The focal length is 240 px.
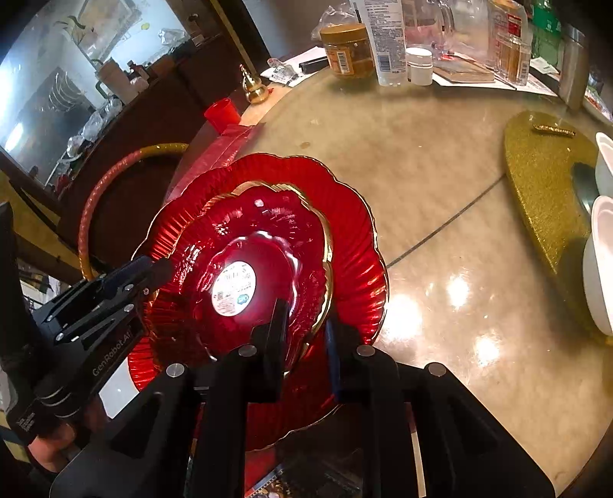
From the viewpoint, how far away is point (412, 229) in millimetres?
186

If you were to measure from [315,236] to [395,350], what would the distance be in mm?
102

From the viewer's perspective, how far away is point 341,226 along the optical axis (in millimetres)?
129

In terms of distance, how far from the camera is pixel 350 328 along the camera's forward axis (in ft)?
0.307

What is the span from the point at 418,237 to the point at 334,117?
0.646 ft

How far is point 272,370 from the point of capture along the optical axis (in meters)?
0.073

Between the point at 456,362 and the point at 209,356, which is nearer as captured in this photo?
the point at 456,362

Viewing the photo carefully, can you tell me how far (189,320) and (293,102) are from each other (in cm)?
33.7

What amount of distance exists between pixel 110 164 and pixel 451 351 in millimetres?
1091

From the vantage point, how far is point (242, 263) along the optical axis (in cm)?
18.0

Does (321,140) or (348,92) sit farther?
(348,92)

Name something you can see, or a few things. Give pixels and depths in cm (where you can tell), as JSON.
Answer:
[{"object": "gold glitter mat", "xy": [536, 184]}, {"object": "bowl", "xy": [264, 230], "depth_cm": 17.5}]

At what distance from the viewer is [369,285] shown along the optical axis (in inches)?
4.31

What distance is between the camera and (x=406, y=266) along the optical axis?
175 millimetres

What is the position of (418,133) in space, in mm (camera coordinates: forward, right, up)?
(226, 133, 135)

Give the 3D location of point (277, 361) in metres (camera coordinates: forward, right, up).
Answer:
(0.077, -0.009, -0.039)

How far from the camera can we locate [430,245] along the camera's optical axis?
17.5cm

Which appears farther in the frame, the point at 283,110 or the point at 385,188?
the point at 283,110
